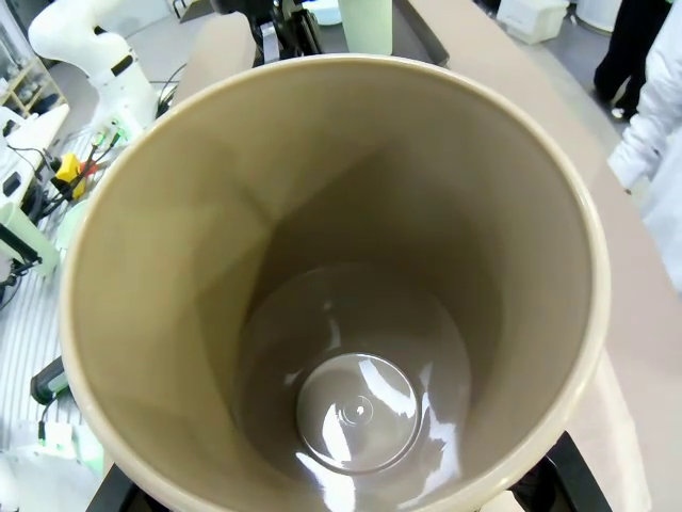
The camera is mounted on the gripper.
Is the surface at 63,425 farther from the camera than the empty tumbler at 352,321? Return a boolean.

true

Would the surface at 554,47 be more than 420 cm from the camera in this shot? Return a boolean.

false

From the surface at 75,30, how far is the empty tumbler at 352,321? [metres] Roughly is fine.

0.76 m

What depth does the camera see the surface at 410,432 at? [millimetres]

138 mm

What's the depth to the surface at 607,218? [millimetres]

345 mm

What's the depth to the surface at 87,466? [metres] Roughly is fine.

0.41 m

